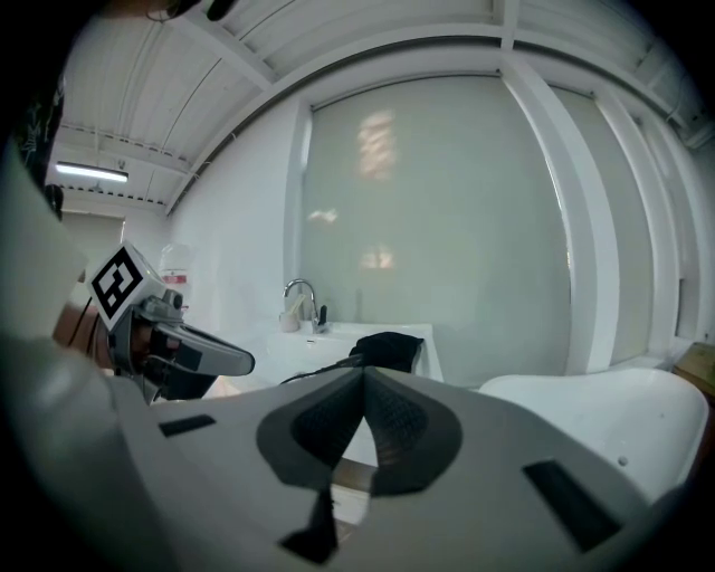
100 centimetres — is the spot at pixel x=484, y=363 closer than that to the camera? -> Yep.
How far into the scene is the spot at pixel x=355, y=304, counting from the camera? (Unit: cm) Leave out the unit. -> 89.1
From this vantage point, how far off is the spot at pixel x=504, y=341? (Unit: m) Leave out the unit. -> 0.629
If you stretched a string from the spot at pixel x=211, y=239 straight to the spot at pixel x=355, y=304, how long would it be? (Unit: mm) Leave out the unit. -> 1559
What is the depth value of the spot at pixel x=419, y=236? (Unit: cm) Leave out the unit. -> 77.2
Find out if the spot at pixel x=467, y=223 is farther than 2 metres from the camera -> Nope.
